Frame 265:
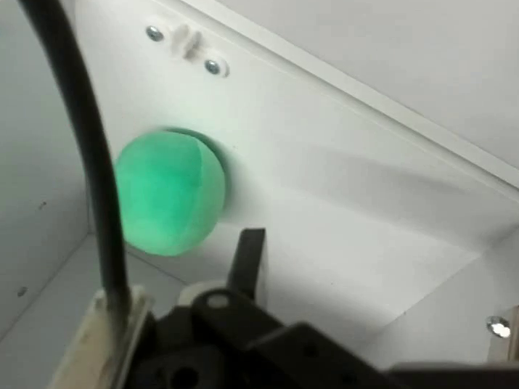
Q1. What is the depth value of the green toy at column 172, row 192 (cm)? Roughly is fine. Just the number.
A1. 27

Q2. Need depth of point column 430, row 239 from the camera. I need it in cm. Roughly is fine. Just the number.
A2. 27

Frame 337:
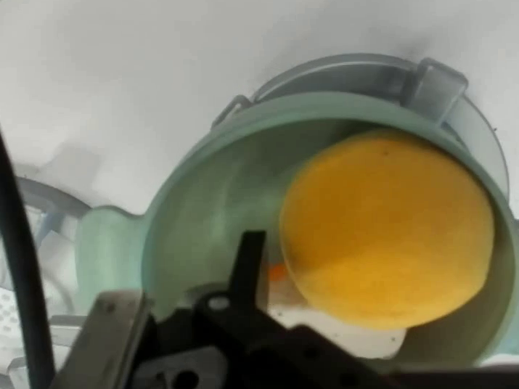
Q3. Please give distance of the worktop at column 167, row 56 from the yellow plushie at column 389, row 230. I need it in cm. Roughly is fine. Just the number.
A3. 12

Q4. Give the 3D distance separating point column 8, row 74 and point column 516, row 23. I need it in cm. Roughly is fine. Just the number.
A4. 20

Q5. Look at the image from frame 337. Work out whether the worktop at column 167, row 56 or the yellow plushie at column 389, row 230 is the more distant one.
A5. worktop

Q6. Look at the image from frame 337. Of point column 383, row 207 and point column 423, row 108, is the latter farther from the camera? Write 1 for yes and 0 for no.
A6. 1

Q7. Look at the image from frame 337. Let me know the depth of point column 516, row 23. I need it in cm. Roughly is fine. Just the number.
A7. 20

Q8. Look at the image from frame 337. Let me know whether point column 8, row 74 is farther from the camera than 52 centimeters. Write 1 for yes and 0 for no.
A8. 0

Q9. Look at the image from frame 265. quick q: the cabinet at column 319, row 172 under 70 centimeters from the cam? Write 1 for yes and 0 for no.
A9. 1

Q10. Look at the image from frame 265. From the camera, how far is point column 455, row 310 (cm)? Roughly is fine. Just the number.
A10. 26

